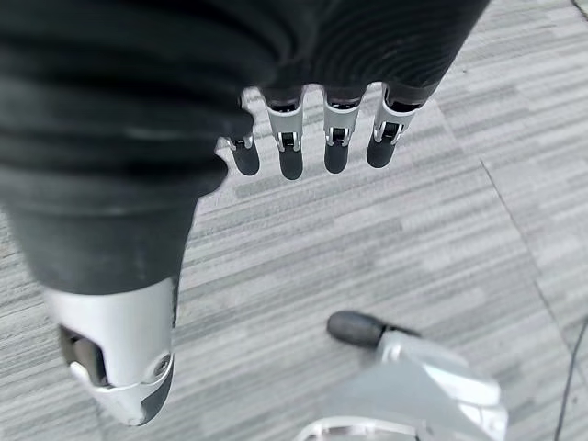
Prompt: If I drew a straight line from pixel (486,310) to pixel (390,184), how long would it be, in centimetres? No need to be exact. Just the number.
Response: 31

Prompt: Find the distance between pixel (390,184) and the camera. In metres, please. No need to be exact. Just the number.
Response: 0.63

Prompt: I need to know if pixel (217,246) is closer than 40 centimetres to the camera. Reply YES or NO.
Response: NO

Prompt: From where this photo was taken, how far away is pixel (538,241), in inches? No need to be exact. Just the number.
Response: 24

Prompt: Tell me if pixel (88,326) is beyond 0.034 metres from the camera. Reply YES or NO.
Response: YES

